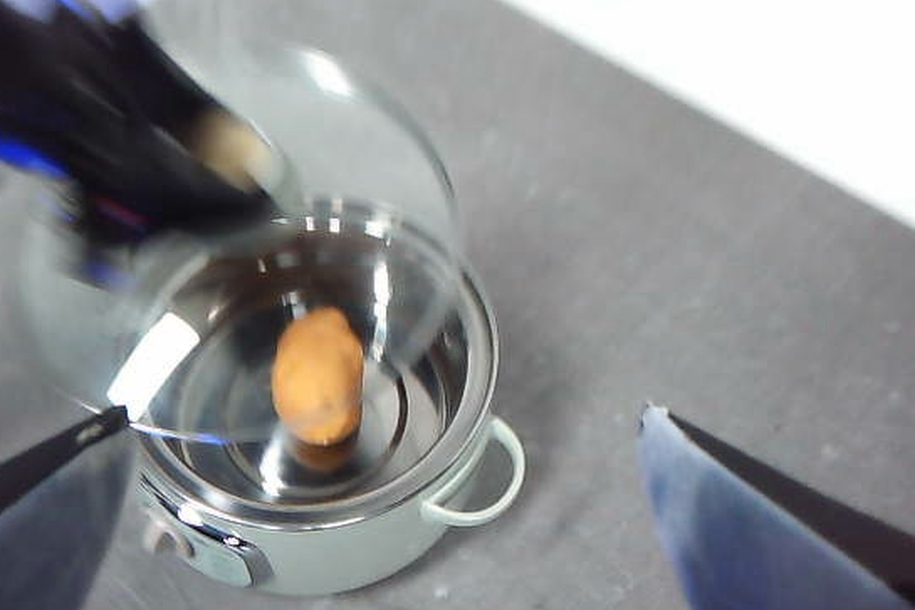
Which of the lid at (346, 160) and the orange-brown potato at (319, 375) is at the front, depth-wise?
The orange-brown potato, I think.
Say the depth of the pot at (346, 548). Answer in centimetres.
Estimated at 42.9 centimetres.
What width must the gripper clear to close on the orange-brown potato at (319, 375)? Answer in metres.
roughly 0.059 metres
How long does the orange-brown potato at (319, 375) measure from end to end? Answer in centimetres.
Approximately 9.1 centimetres.
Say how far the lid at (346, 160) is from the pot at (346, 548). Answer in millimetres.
~427 millimetres
